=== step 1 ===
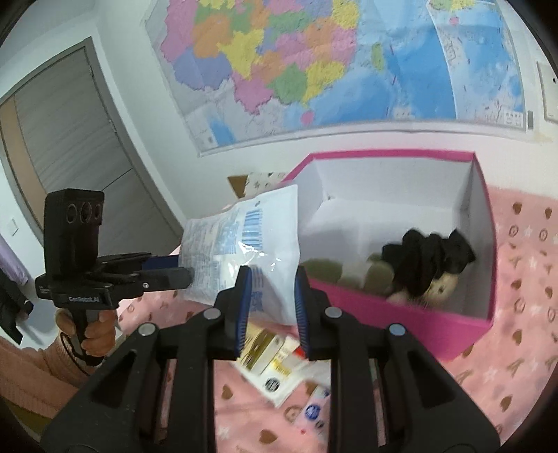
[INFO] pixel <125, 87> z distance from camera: 34.1 inches
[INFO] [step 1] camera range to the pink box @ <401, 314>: 4.7 inches
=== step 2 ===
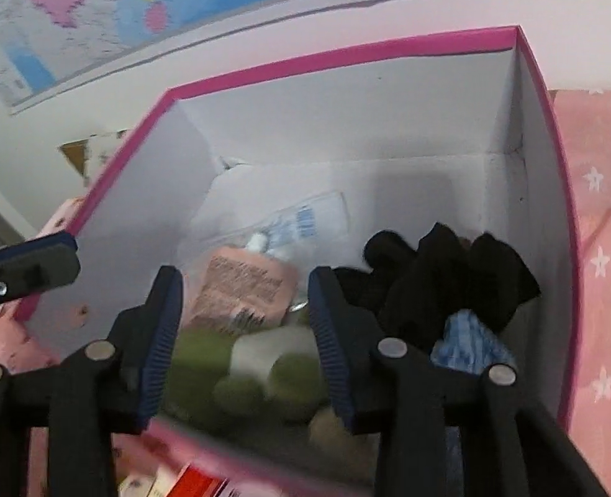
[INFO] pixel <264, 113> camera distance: 11.8 inches
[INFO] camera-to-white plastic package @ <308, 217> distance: 11.0 inches
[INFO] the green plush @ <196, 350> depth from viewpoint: 7.9 inches
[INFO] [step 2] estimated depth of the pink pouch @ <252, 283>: 10.0 inches
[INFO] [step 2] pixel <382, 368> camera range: 3.2 inches
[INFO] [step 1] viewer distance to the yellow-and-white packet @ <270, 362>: 8.0 inches
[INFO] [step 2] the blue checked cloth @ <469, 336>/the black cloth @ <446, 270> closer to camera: The blue checked cloth
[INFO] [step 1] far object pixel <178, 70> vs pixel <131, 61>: Pixel <131, 61>
